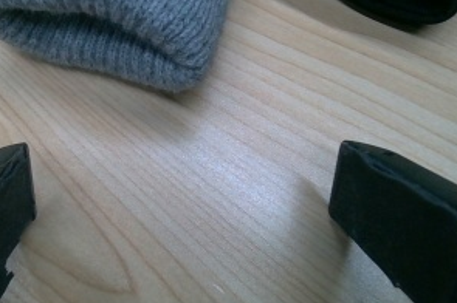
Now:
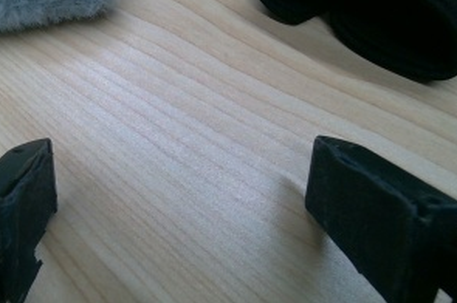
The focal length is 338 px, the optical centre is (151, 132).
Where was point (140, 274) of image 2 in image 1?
[142, 199]
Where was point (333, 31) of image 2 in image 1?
out of view
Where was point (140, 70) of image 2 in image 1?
hidden
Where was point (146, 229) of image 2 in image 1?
[148, 161]
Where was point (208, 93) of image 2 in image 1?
hidden
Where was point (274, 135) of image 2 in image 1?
[270, 80]
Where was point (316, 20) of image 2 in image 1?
out of view
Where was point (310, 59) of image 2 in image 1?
[305, 14]
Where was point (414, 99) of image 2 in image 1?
[403, 49]
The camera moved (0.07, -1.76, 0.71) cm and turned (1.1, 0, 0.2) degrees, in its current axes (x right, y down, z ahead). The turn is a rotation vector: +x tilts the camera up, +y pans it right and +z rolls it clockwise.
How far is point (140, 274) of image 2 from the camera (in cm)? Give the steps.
Match in image 1: (142, 199)
Lens distortion: small
Corrected for the turn = (142, 199) rotated by (-1.1, 0, -0.2) degrees = (142, 206)
Parallax in y = 206 - 274 = -68 px
Pixels from centre = 206 - 132 = 74 px
Depth = (focal length * move down - pixels from centre * move ahead) / parallax = (338 * (-1.76) - 74 * 0.71) / (-68) = (-594.88 - 52.54) / (-68) = -647.42 / (-68) = 9.5 cm
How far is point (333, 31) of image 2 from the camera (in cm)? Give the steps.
Match in image 1: out of view, so can't triangulate
Depth ~ 13.8 cm
